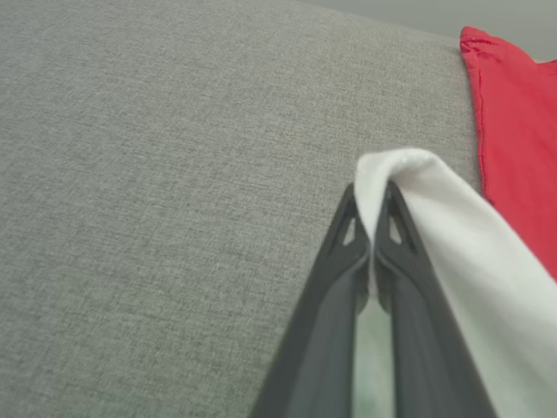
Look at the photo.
Comparing point <71, 135> and point <340, 331>, the smaller distance from the camera belongs to point <340, 331>.
Measured in 3D, the distance from point <227, 392> to point <340, 331> is 8 cm.
From the lens, point <111, 129> is about 21 cm away.
The distance from the camera to point <5, 20> is 28 cm.
The camera is separated from point <68, 304> by 15 cm.
Point <275, 298> appears at a camera distance of 15 cm.
From the viewpoint of this photo, point <227, 392> is 14 cm away.
